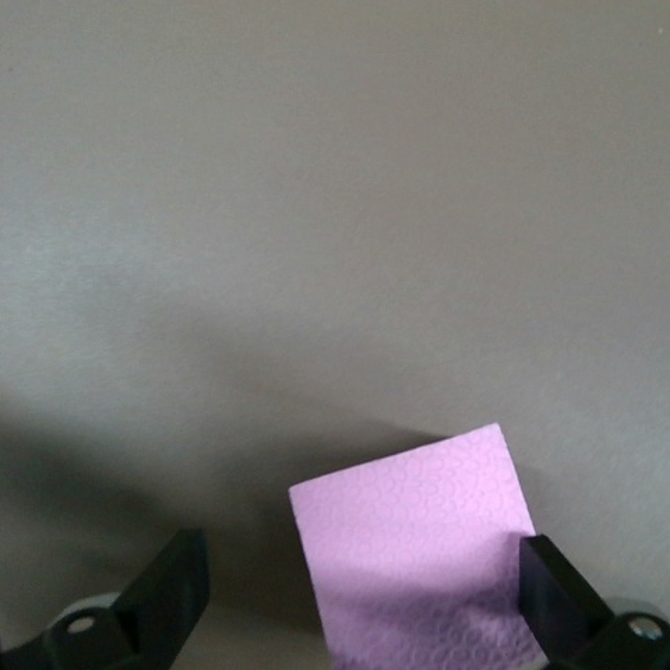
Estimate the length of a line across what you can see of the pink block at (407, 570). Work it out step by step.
Actual size: about 5.6 cm
Endpoints: (315, 593), (517, 543)
Apparent size = sqrt((517 - 315)^2 + (593 - 543)^2) = 208 px
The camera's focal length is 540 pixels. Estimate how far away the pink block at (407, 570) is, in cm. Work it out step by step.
Distance = focal length * actual size / apparent size = 540 * 5.6 / 208 = 14.5 cm
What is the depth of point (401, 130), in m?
0.240
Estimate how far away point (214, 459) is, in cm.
21.0
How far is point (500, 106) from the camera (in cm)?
24.1
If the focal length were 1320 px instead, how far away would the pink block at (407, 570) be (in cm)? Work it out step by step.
Distance = focal length * actual size / apparent size = 1320 * 5.6 / 208 = 35.5 cm
